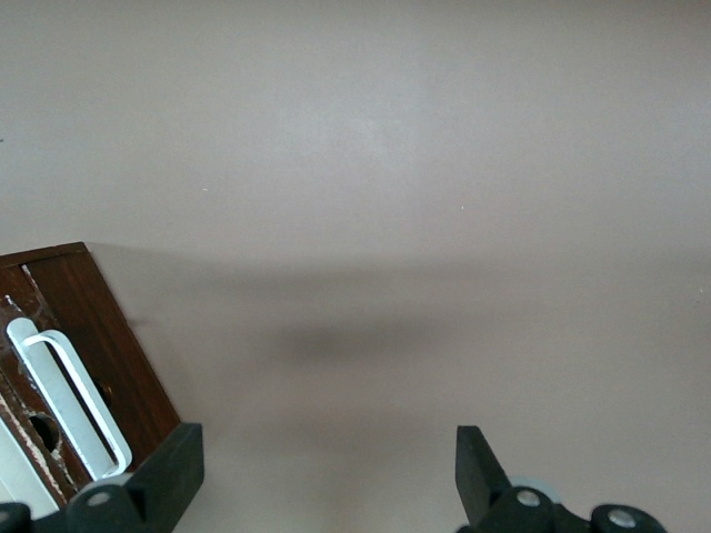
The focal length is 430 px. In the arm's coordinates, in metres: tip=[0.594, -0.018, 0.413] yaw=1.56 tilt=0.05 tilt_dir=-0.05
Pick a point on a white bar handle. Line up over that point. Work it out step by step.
White bar handle: pixel (66, 393)
Where the gripper would land: (348, 243)
Gap right in the image ~ -0.285 m
Gap up in the image ~ -0.122 m
Image right, in the arm's axes = (cos(yaw), sin(yaw)) = (cos(1.56), sin(1.56)) = (0.011, 1.000)
Image up, in the arm's axes = (-sin(yaw), cos(yaw)) = (-1.000, 0.011)
Move = gap right * image right + gap up * image up = -0.285 * (0.011, 1.000) + (-0.122) * (-1.000, 0.011) = (0.119, -0.286) m
New position = tip + move = (0.594, -0.018) + (0.119, -0.286) = (0.713, -0.304) m
Length of the move = sqrt(0.119**2 + (-0.286)**2) = 0.310 m
Lined up already (within 0.02 m)? 0.310 >= 0.02, so no
